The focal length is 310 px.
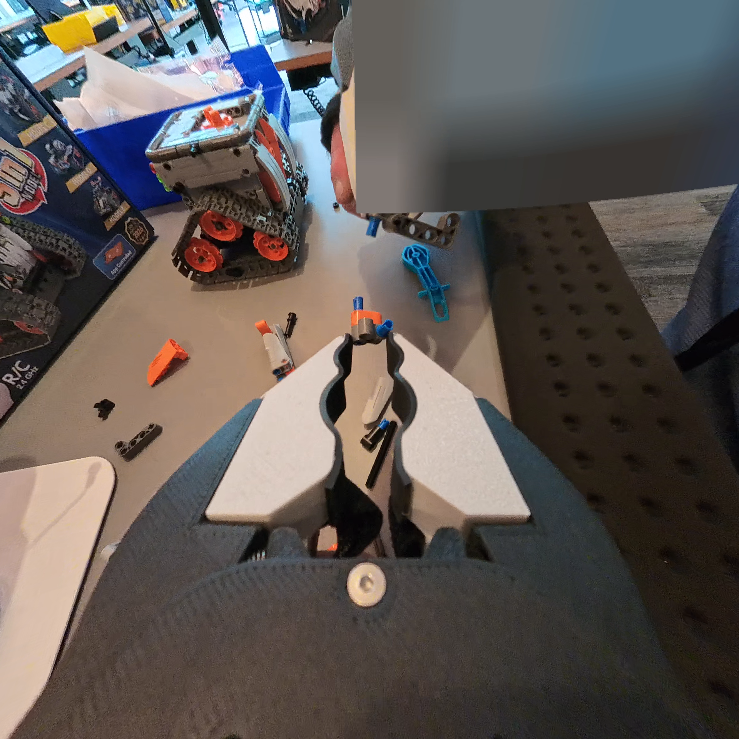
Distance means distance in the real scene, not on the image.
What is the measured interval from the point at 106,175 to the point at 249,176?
203mm

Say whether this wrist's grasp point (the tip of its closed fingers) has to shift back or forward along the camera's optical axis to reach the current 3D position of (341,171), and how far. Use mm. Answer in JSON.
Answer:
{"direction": "forward", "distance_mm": 28}

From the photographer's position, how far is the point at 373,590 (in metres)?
0.05

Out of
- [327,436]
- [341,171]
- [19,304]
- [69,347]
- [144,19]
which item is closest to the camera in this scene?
[327,436]

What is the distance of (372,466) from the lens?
0.20 meters

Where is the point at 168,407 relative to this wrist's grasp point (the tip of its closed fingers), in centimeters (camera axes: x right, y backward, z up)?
(-16.8, -10.6, -4.7)

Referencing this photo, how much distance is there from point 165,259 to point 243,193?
16.0 centimetres

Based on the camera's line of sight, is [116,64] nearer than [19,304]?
No

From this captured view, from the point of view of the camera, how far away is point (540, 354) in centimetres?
20.5

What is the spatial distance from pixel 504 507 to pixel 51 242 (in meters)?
0.44

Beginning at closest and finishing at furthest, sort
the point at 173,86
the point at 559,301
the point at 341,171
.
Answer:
the point at 341,171 < the point at 559,301 < the point at 173,86

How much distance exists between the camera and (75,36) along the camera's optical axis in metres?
1.73

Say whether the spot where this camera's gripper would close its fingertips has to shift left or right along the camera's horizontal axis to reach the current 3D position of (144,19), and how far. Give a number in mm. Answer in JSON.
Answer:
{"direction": "left", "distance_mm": 1443}

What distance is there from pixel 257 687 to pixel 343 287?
11.39 inches

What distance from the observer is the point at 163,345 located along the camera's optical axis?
300mm

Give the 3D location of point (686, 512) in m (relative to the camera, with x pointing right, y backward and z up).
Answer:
(0.150, -0.147, -0.067)

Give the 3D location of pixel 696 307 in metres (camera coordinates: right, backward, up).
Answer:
(0.242, -0.229, 0.046)

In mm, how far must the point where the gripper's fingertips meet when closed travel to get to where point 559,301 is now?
160

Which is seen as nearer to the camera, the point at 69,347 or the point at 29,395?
the point at 29,395

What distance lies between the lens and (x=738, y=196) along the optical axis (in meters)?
0.21

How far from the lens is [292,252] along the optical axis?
314 millimetres

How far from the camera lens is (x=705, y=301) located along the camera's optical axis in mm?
223

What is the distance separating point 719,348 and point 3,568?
47.9 centimetres

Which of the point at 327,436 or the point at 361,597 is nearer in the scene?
the point at 361,597

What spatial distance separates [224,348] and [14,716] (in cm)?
23.9

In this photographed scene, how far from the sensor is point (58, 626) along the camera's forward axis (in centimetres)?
18.0

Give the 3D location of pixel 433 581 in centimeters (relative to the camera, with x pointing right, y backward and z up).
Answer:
(1.0, -5.0, -3.4)
